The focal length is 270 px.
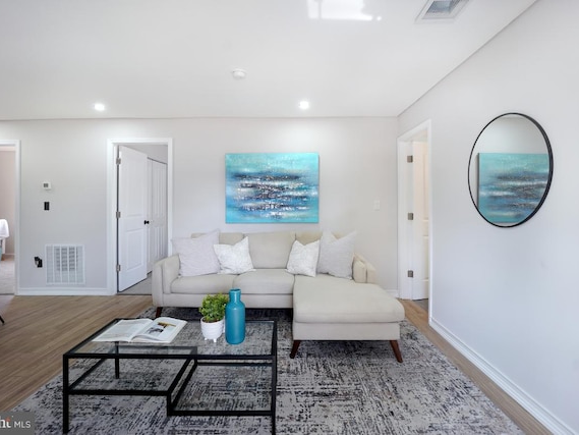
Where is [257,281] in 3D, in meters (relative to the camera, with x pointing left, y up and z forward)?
(0.32, -0.65, 2.68)

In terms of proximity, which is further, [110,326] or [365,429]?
[110,326]

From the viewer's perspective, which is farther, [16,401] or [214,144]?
[214,144]

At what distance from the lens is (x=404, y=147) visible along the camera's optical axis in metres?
3.42

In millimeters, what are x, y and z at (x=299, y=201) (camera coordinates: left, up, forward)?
(-133, 214, 3474)

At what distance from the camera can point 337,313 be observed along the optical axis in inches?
79.3

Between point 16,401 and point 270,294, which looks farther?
point 270,294

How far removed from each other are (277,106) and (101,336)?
272cm

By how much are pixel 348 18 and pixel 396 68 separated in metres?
0.82

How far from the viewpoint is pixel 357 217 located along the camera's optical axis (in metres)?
3.52

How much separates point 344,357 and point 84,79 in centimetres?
338

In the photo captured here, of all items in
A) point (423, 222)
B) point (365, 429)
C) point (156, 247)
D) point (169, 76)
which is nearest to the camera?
point (365, 429)

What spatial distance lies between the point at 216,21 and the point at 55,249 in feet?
12.1

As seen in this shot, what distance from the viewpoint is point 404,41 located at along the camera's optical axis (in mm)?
1905

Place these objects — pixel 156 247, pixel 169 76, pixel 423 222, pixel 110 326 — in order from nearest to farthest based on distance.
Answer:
pixel 110 326, pixel 169 76, pixel 423 222, pixel 156 247

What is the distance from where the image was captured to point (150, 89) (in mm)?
2688

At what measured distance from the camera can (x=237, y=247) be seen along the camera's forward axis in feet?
9.93

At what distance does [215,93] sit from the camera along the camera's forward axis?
9.12 feet

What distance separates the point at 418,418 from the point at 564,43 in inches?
85.4

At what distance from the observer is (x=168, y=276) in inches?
107

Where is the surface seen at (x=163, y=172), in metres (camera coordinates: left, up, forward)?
(2.38, 0.85, 5.02)

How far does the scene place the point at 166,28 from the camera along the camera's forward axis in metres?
1.77

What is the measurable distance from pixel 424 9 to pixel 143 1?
166 cm
